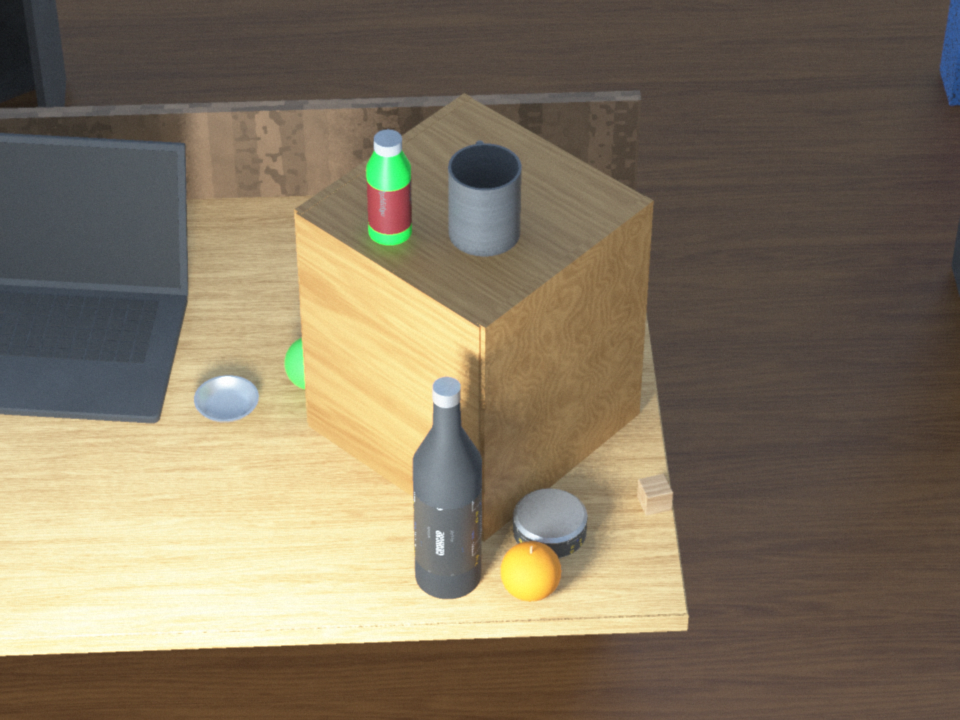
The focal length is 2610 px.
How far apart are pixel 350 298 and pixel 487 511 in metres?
0.29

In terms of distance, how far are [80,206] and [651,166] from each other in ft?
5.73

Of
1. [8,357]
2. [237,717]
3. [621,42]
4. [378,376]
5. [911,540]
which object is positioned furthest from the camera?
[621,42]

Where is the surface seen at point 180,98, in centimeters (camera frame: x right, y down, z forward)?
(-56.6, -49.4, 492.7)

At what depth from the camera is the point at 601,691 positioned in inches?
153.88

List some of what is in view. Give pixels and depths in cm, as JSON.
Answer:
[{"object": "bowl", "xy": [226, 398], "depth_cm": 317.0}, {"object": "mug", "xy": [484, 199], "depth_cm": 279.9}]

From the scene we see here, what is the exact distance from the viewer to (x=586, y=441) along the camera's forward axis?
308.6cm

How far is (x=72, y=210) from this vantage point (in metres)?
3.25

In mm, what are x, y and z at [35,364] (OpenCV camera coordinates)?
(-545, 6, 3201)

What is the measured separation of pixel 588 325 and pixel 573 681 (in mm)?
1105

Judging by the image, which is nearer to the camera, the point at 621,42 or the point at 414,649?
the point at 414,649

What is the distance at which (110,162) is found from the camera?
10.568ft

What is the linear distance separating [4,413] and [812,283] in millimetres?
1834

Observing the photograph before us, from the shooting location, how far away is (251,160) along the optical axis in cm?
340.2

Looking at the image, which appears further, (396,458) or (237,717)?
(237,717)

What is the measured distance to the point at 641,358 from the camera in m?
3.09

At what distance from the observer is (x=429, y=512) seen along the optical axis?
285.3cm

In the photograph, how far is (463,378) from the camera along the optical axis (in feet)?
9.34
